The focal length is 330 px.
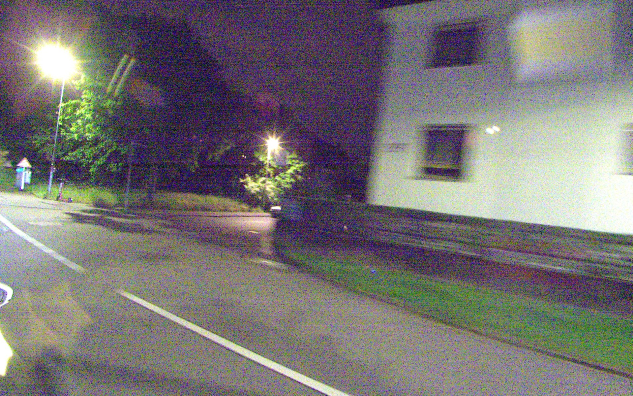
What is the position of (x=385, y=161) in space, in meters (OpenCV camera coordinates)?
(1.92, -1.24, 9.32)

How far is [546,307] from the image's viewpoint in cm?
602

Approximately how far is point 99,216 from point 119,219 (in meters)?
1.41

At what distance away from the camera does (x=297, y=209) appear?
9.49m

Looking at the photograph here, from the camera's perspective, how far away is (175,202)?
23.0 metres

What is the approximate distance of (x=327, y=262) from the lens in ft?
26.2

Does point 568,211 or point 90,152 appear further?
point 90,152

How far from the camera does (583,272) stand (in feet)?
20.5

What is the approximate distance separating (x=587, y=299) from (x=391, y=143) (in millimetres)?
5480

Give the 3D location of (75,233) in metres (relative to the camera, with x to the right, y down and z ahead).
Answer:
(-6.95, 0.72, 9.32)

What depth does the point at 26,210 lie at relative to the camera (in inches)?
567

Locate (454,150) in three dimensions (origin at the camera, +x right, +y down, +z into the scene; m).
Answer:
(3.76, -1.49, 8.94)

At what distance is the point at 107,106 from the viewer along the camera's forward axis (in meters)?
18.9

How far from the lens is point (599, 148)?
284 inches

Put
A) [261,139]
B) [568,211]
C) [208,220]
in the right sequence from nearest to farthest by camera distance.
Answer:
[568,211] → [208,220] → [261,139]

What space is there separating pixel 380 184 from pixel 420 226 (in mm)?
2251

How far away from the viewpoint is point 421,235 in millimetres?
7431

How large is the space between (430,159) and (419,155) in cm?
36

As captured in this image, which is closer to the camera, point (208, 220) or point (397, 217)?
point (397, 217)

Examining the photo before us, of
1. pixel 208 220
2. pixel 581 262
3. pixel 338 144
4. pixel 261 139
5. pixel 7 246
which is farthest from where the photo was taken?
pixel 338 144

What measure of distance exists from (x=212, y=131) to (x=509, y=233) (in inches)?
639

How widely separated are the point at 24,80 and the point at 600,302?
5363cm

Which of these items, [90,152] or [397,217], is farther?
[90,152]
